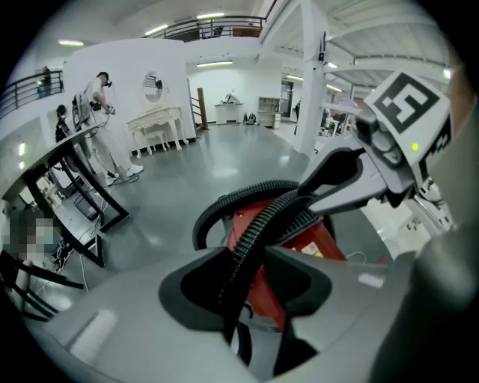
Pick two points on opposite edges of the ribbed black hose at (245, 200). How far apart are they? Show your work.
Actual size ≈ 21.5 cm
Edge pixels: (192, 235), (278, 180)
Apparent size = √((278 - 192)² + (235 - 180)²) = 102 px
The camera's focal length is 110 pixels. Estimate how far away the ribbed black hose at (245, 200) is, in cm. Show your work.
Depth = focal length × actual size / apparent size = 110 × 21.5 / 102 = 23.2 cm
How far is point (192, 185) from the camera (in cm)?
104.6
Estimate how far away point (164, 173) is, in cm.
123.9
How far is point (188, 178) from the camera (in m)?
1.138
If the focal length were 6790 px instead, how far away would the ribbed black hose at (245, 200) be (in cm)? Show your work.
Depth = focal length × actual size / apparent size = 6790 × 21.5 / 102 = 1431.2 cm
